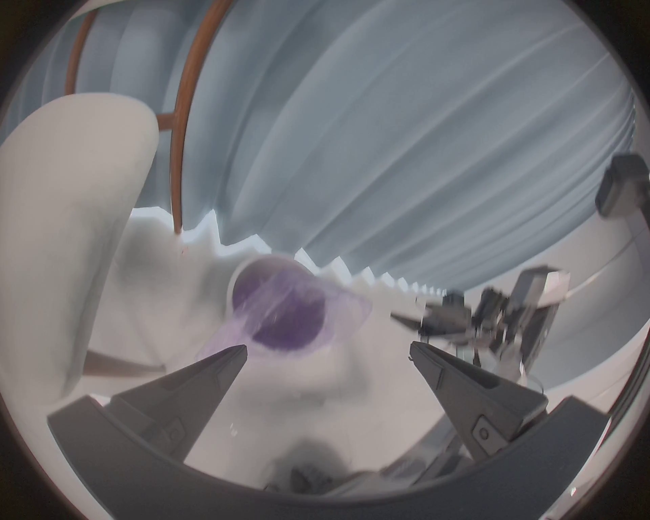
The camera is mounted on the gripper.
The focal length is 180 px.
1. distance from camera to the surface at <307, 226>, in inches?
19.3 inches or so.
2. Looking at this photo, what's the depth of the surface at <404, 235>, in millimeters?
Approximately 625 millimeters.
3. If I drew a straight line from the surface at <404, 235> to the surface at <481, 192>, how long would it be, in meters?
Around 0.311 meters, point to point.
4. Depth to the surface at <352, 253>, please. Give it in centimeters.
Looks like 79.1 centimeters.
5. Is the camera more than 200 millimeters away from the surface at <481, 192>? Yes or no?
Yes.
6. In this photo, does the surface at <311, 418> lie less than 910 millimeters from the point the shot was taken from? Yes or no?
Yes.
